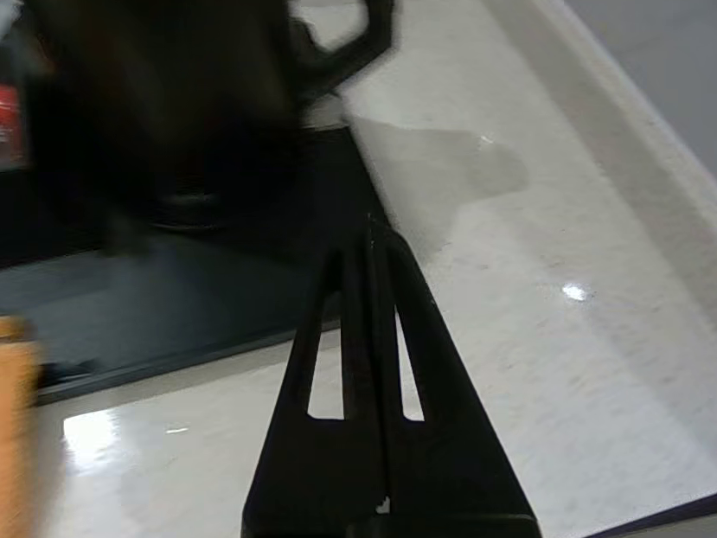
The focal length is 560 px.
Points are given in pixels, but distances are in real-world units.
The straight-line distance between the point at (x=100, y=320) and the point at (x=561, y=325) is 26.2 cm.
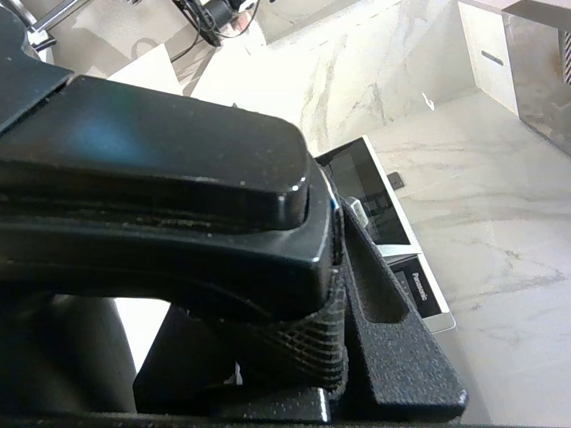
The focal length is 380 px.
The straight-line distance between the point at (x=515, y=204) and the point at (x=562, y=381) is 45.5 cm.
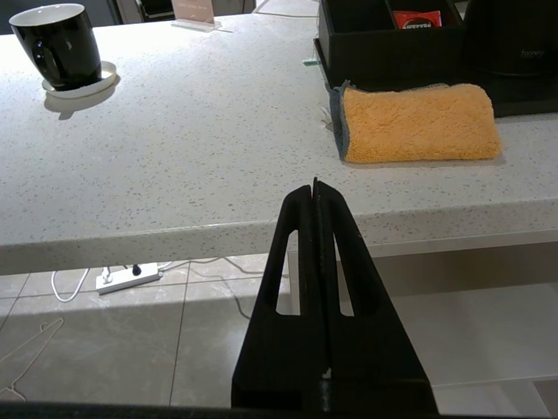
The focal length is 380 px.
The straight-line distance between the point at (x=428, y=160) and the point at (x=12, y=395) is 131.9 cm.
